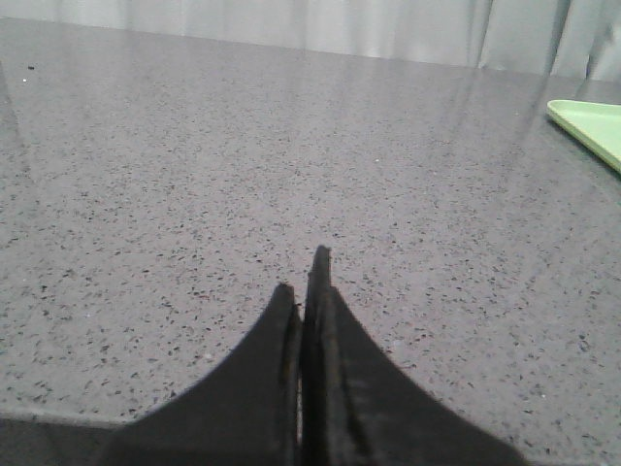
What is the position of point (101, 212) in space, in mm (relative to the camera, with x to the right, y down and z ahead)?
(-118, 0, 268)

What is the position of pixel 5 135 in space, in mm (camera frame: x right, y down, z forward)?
(-220, -55, 346)

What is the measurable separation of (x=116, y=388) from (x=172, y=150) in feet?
0.70

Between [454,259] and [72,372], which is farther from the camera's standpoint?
[454,259]

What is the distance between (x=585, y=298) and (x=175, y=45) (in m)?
0.60

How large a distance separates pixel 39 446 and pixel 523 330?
0.19 meters

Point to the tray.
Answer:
(586, 122)

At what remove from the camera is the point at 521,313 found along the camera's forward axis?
22.6 cm

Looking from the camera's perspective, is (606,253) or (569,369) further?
(606,253)

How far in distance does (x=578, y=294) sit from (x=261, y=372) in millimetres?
220

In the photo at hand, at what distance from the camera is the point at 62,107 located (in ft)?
1.33

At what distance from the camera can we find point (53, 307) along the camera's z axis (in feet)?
0.66

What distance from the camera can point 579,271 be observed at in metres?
0.26

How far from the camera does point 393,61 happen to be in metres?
0.70

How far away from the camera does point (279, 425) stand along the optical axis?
0.206ft

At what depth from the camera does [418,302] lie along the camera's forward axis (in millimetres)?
225

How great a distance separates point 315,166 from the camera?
35.0cm

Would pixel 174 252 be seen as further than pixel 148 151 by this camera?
No
